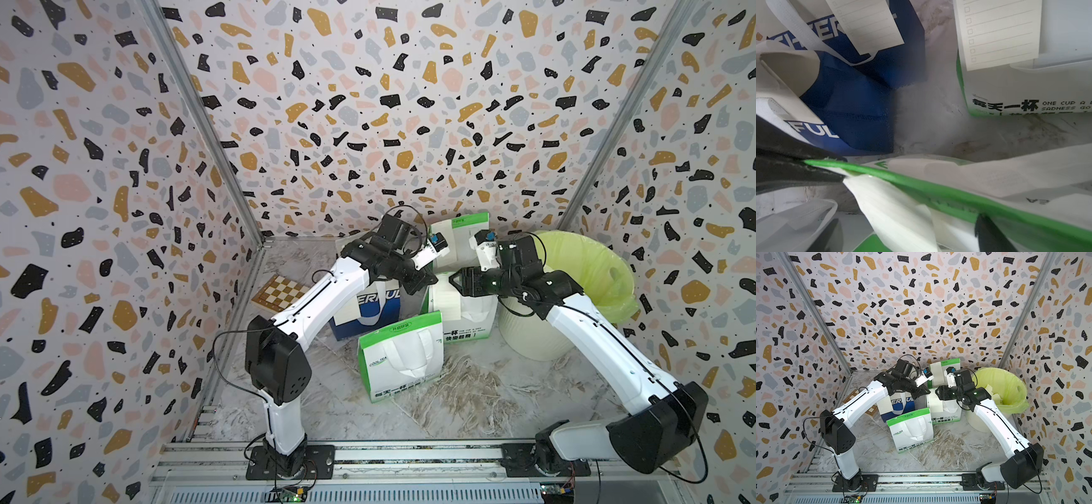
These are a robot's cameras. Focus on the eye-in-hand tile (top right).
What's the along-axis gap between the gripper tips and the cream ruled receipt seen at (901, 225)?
1.8 centimetres.
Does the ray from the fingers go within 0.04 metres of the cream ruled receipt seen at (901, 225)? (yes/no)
Yes.
